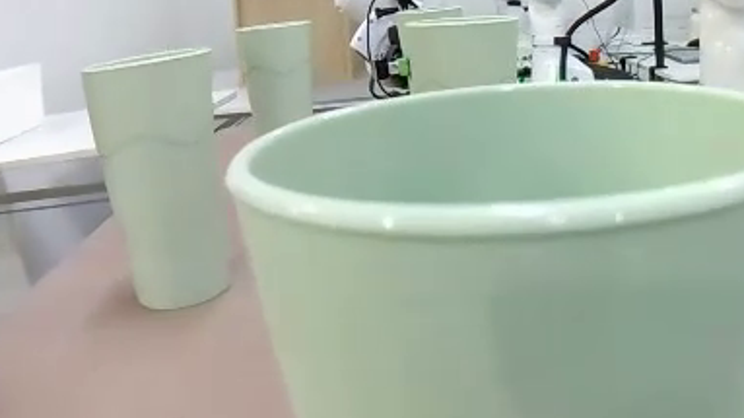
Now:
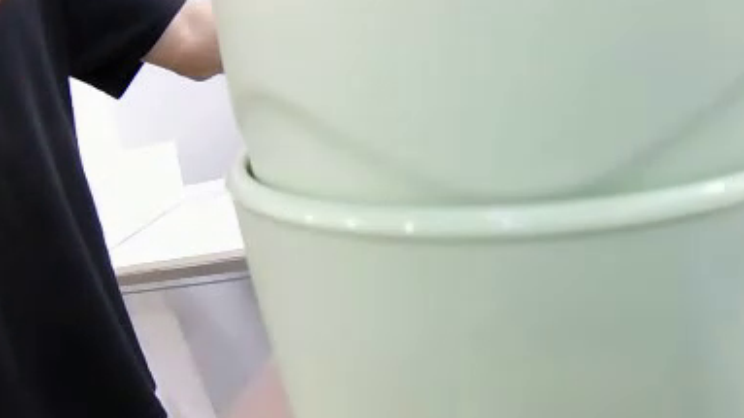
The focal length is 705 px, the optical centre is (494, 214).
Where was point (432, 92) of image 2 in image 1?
out of view
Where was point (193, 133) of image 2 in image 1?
[54, 77]
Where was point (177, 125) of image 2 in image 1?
[40, 67]
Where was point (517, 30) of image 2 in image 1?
out of view
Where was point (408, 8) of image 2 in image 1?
out of view
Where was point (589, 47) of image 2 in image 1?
out of view
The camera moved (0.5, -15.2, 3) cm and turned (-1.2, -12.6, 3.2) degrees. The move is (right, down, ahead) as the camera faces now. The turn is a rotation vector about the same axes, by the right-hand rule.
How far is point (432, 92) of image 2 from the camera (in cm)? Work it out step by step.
In image 1: out of view, so can't triangulate
Depth by eye ≈ 6.0 cm
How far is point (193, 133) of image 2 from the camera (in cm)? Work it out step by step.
In image 1: (54, 77)
Lens distortion: too large to triangulate
Depth by eye ≈ 221.6 cm
